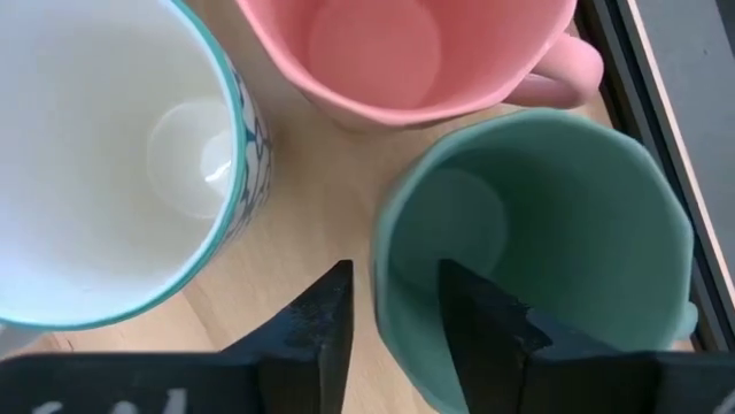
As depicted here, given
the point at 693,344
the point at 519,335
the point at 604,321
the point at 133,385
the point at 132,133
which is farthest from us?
the point at 693,344

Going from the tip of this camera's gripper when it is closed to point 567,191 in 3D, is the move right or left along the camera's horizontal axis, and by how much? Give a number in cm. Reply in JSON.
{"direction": "right", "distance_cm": 6.2}

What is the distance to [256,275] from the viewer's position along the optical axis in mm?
191

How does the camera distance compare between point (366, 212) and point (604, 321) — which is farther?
point (366, 212)

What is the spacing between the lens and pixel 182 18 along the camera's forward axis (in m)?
0.079

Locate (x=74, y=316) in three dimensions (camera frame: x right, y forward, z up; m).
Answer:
(-0.067, 0.084, -0.025)

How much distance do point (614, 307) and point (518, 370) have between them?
7.8 cm

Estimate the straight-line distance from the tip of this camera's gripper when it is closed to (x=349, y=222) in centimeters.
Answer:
8.6

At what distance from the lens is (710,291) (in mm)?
231

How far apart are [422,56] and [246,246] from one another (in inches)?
5.12

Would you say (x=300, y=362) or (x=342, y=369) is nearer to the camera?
(x=300, y=362)

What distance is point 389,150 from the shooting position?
7.47 inches

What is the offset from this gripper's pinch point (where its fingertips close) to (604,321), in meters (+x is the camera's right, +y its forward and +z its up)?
(0.067, 0.009, -0.018)

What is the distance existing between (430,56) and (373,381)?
0.172 meters

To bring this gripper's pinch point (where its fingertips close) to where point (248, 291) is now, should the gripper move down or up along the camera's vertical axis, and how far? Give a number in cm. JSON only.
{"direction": "down", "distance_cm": 2.5}

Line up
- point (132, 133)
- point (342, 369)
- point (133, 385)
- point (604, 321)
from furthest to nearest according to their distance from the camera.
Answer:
point (132, 133), point (604, 321), point (342, 369), point (133, 385)

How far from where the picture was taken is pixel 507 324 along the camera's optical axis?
0.219 feet

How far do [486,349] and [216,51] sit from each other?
0.278 ft

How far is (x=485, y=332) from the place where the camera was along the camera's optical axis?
7.4cm

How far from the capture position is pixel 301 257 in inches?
7.56

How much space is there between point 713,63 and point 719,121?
3.5cm

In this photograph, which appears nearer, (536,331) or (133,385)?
(133,385)

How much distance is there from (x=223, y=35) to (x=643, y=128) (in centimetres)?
23.4

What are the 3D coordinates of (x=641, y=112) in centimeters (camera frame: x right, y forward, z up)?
(15.7, 20.9, 5.5)

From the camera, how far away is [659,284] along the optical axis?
10.6cm

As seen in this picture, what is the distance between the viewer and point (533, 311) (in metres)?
0.072

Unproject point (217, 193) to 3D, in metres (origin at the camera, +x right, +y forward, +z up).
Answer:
(-0.072, 0.180, 0.007)
